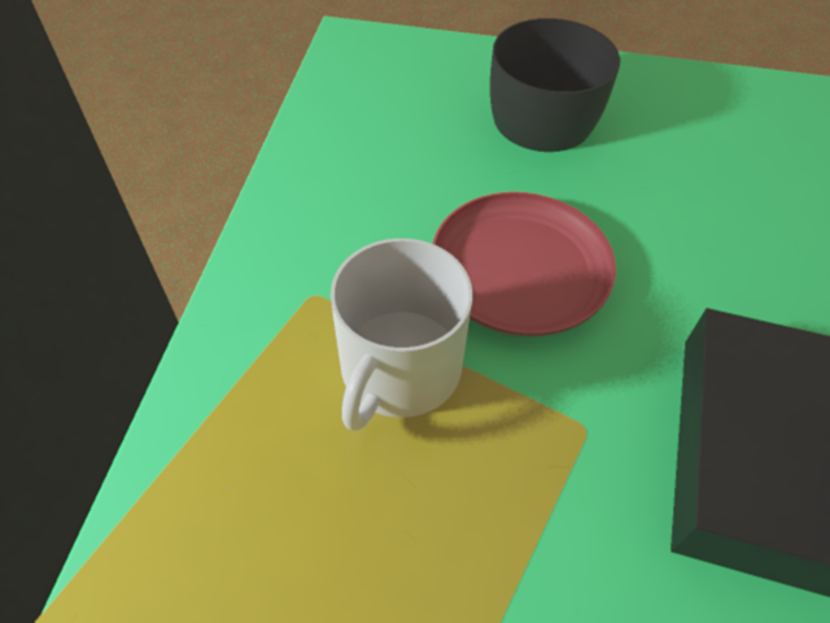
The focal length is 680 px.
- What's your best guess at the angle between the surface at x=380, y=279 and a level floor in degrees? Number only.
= 90
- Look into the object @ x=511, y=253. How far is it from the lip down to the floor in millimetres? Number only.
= 14
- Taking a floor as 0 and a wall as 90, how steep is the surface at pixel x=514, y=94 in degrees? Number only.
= 89
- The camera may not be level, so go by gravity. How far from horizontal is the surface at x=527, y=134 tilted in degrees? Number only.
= 79
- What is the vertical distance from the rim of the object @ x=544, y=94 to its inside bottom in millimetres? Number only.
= 64
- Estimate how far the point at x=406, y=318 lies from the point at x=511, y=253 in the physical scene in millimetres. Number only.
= 102
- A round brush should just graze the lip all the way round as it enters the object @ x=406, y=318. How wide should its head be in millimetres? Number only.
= 80
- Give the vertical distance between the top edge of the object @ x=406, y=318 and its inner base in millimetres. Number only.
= 76
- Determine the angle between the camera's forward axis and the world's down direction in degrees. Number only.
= 36
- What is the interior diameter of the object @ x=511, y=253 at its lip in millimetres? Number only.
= 132
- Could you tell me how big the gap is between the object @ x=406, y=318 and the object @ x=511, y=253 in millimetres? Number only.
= 12
